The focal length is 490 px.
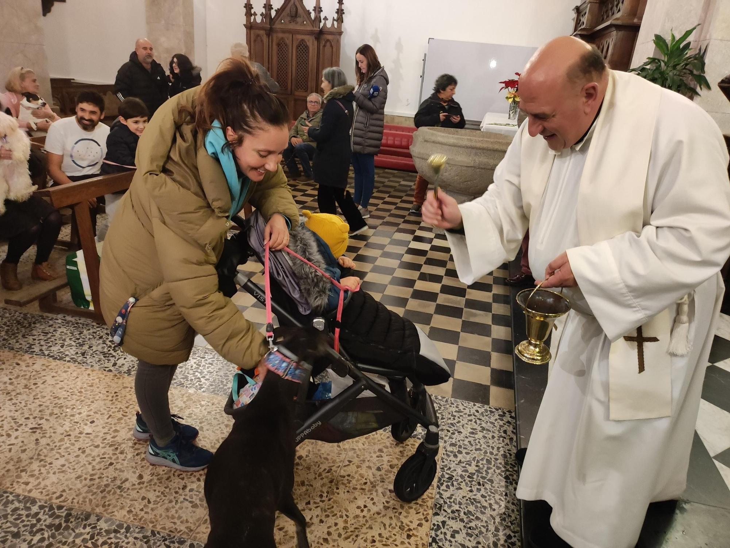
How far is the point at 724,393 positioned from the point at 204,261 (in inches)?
118

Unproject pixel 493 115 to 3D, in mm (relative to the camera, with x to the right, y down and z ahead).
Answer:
(1876, -2314, 7149)

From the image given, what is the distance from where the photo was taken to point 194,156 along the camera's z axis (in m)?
1.54

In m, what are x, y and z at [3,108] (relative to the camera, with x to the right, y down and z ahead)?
(-3.39, -1.55, 4.59)

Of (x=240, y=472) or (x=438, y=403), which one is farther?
(x=438, y=403)

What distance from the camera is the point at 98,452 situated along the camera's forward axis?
222 cm

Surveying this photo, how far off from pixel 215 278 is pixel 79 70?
11.8 meters

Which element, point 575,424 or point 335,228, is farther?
point 335,228

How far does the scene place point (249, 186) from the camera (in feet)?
5.82

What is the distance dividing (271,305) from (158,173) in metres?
0.58

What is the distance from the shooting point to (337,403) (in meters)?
1.78

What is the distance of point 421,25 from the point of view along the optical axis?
32.6ft

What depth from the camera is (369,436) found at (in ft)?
7.95

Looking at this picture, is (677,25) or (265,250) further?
(677,25)

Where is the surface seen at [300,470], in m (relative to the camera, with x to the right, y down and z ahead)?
(-0.29, 0.88, 2.20)

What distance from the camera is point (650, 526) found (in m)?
1.87

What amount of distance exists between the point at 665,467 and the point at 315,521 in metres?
1.34

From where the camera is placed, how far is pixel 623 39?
5.59m

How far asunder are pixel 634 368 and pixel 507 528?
0.91 m

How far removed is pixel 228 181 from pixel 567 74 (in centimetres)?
108

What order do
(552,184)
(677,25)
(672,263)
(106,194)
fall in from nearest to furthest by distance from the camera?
1. (672,263)
2. (552,184)
3. (106,194)
4. (677,25)

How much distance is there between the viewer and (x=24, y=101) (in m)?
5.21

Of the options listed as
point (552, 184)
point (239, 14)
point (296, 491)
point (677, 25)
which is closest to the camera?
point (552, 184)
